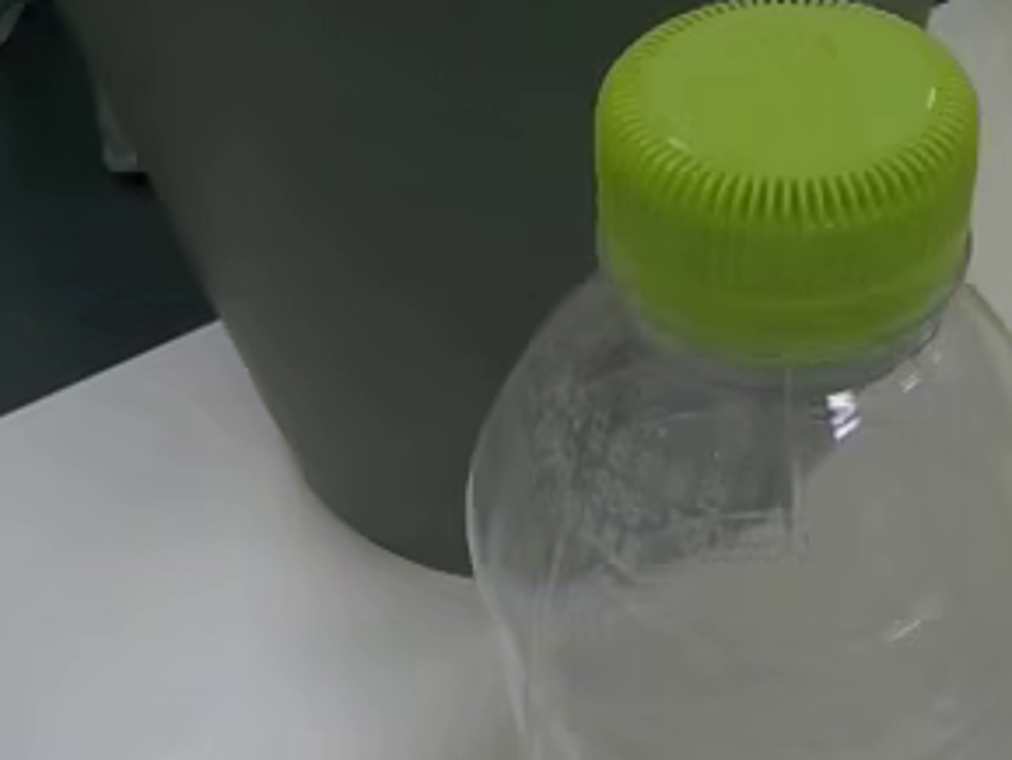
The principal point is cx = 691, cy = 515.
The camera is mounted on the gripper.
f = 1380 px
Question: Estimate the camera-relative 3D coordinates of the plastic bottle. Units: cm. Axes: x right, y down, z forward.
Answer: (0.8, 0.5, 12.6)

